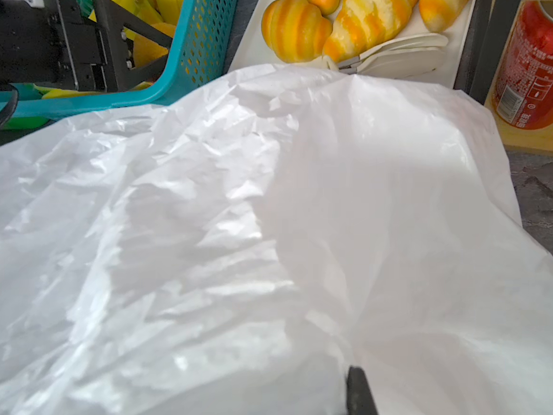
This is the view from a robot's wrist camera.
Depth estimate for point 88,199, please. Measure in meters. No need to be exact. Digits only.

0.13

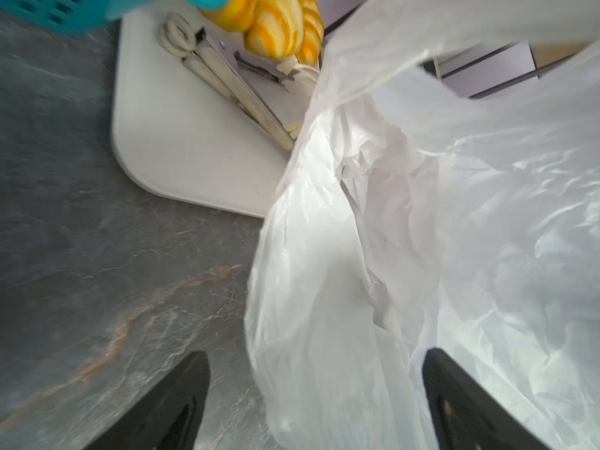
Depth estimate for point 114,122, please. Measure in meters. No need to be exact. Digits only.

0.16

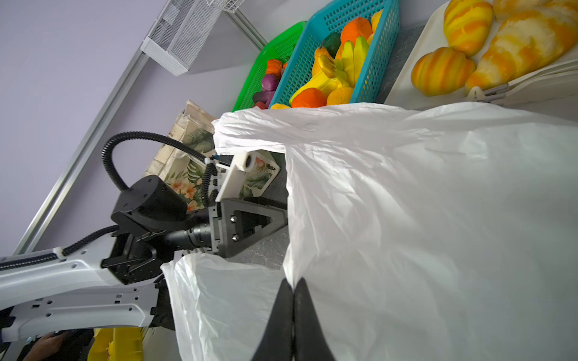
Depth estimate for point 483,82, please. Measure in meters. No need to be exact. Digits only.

0.28

